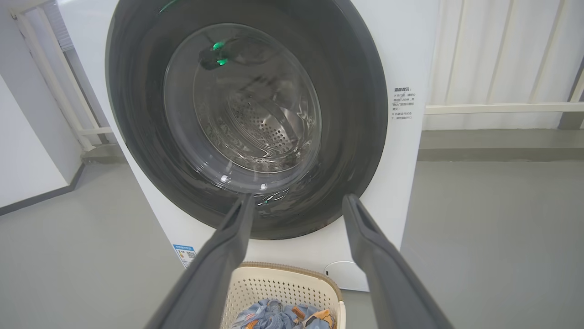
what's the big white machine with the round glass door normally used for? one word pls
Laundry
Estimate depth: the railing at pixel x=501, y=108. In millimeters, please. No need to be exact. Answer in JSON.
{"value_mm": 952}
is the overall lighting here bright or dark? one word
Bright
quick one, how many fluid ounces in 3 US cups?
3 US cups is 24 US fluid ounces.
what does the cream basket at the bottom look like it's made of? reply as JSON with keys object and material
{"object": "basket", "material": "plastic"}
